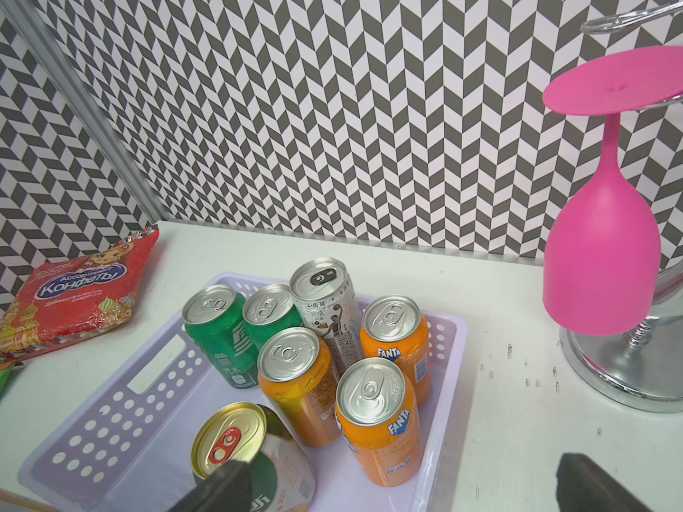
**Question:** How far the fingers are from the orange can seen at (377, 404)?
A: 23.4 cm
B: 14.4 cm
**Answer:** B: 14.4 cm

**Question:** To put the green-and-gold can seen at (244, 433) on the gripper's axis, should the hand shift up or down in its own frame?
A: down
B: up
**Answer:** A: down

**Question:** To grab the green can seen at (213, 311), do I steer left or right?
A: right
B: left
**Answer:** B: left

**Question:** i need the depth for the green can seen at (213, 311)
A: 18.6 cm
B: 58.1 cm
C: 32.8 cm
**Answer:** C: 32.8 cm

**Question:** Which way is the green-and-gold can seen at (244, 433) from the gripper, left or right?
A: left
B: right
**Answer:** A: left

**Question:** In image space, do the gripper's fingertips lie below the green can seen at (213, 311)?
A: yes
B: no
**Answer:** A: yes

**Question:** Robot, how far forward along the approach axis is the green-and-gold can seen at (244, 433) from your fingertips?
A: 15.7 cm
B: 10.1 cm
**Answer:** B: 10.1 cm

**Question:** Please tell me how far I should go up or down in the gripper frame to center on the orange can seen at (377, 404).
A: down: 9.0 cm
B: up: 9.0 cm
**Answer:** A: down: 9.0 cm

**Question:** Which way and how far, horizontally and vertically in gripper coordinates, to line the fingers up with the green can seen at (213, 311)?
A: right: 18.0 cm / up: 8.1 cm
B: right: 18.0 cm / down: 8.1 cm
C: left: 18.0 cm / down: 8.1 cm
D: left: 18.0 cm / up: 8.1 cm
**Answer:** C: left: 18.0 cm / down: 8.1 cm

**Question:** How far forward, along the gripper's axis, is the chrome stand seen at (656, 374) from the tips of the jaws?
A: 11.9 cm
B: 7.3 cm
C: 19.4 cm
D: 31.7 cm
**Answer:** C: 19.4 cm

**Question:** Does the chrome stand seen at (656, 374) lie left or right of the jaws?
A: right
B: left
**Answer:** A: right

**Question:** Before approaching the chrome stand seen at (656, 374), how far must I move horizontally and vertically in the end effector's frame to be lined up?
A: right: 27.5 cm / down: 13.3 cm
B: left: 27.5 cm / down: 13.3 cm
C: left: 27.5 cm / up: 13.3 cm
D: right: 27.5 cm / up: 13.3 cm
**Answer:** A: right: 27.5 cm / down: 13.3 cm

